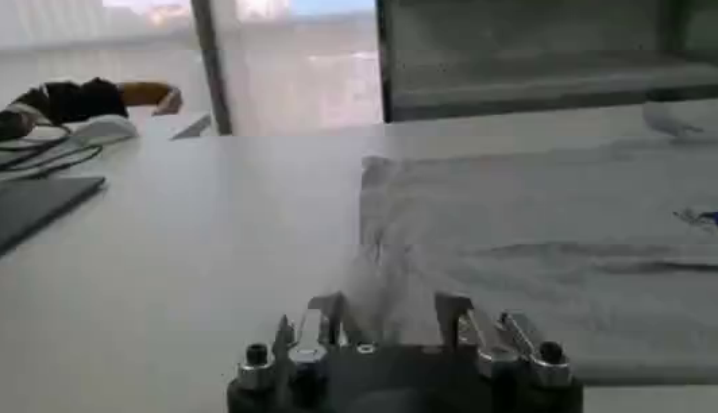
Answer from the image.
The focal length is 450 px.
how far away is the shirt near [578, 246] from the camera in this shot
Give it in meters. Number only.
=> 0.315
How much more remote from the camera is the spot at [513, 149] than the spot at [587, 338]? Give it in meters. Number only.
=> 0.294
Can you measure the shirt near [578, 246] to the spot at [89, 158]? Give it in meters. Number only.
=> 0.659
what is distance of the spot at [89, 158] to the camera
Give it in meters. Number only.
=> 0.657
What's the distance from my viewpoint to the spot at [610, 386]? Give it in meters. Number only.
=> 0.210
